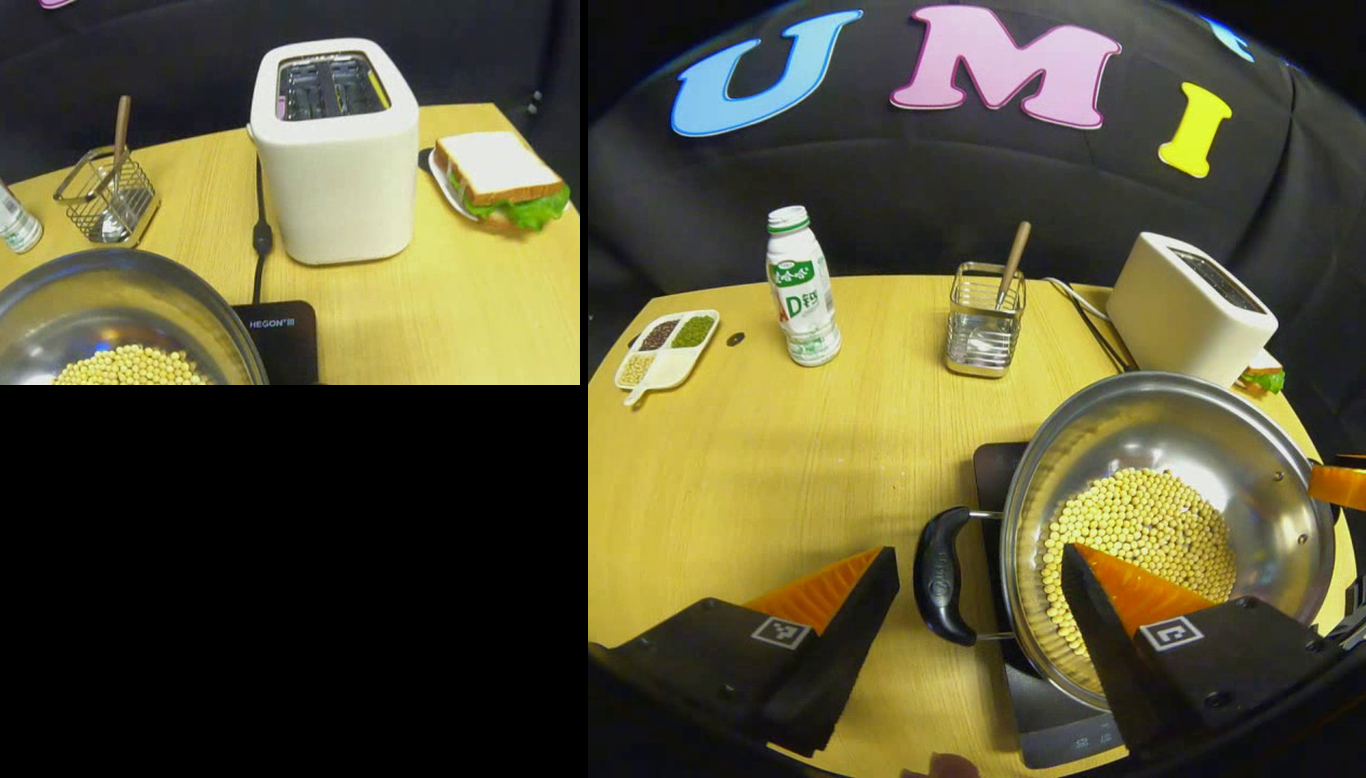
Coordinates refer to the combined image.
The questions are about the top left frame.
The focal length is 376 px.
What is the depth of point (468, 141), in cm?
35.5
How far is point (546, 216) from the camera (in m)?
0.28
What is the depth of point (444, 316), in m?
0.29
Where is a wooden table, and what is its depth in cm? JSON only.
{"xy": [535, 329], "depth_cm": 26.3}
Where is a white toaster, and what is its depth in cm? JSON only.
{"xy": [337, 153], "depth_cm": 23.7}
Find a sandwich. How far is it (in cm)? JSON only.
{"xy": [502, 183], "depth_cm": 30.2}
